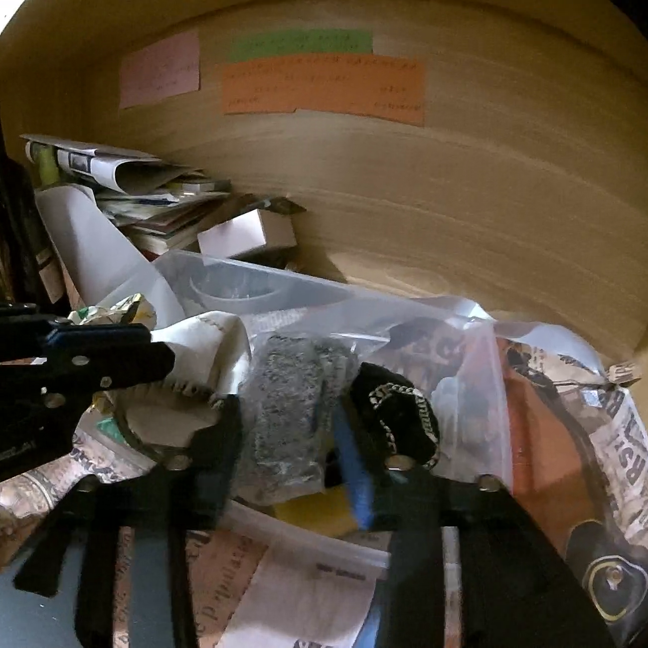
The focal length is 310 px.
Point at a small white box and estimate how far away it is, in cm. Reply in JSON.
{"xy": [256, 230], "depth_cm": 25.6}
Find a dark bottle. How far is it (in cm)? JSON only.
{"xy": [26, 264], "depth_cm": 22.0}
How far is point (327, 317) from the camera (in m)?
0.234
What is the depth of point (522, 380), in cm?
24.8
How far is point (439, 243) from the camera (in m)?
0.256
